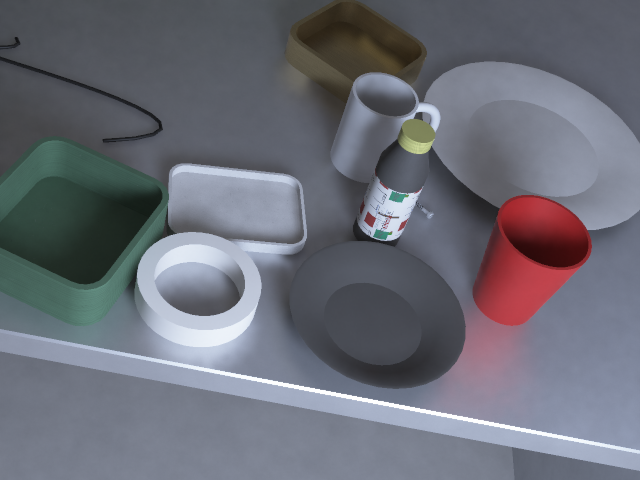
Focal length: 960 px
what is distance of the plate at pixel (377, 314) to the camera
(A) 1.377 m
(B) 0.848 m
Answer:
B
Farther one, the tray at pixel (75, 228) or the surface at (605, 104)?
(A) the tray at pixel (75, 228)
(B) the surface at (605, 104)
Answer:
B
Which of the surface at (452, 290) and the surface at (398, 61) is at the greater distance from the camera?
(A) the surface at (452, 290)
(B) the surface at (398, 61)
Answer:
B
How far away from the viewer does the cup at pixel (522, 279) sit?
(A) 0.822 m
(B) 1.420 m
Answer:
A
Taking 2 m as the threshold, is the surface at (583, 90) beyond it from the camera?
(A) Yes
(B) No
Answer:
B
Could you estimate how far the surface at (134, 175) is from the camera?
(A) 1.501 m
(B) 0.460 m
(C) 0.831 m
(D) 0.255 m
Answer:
C
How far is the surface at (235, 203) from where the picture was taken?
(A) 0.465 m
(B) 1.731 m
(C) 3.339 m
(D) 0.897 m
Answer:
D
